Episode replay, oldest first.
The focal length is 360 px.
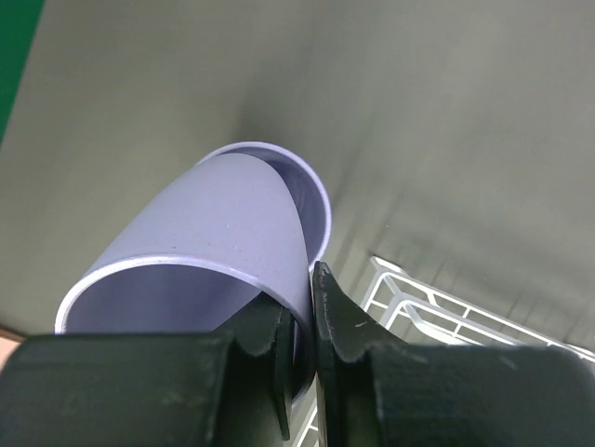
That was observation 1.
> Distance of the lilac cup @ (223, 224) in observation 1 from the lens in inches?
Around 4.2 inches.
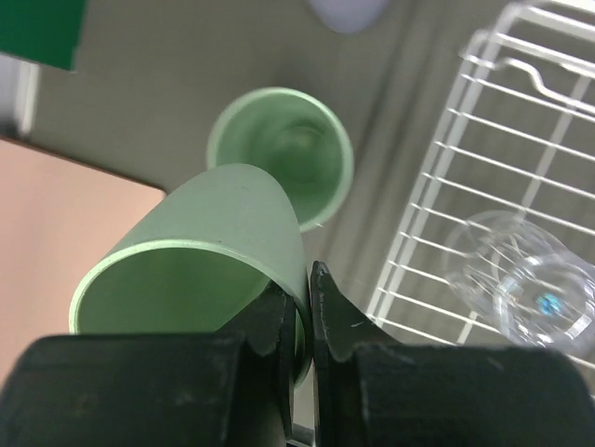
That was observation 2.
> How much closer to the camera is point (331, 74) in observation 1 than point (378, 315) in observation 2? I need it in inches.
2.4 inches.
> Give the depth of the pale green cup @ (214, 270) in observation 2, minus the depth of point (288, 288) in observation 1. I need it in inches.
2.6 inches.
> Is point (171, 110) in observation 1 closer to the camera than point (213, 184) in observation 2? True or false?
False.
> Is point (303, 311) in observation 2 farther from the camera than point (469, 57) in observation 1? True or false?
False.
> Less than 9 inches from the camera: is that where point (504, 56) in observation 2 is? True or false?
False.
